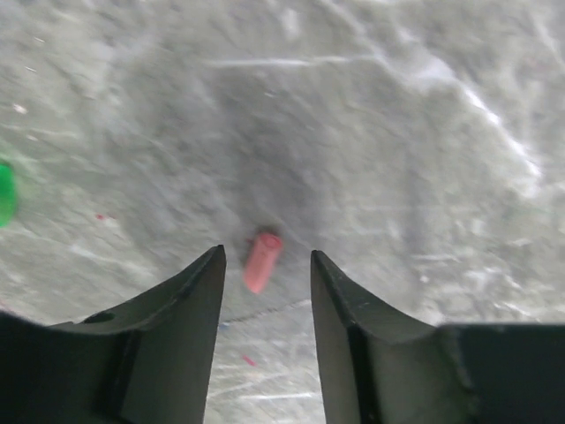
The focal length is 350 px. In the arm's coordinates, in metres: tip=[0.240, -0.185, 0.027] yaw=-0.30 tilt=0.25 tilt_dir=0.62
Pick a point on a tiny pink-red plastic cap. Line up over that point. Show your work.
Tiny pink-red plastic cap: pixel (267, 246)
Spot straight below the gripper: (262, 225)
Gap right in the picture ~ 0.002 m
Gap up in the picture ~ -0.013 m
Picture right, in the arm's axes = (cos(yaw), sin(yaw)) = (cos(-0.30), sin(-0.30)) = (0.955, -0.296)
Picture up, in the arm's axes = (-sin(yaw), cos(yaw)) = (0.296, 0.955)
Move = gap right * picture right + gap up * picture up = 0.002 * (0.955, -0.296) + (-0.013) * (0.296, 0.955) = (-0.002, -0.013) m
New position = tip + move = (0.240, -0.185) + (-0.002, -0.013) = (0.238, -0.198) m
Length of the move = sqrt((-0.002)**2 + (-0.013)**2) = 0.013 m
Lined up before the move (within 0.02 m)? 0.013 < 0.02, so yes
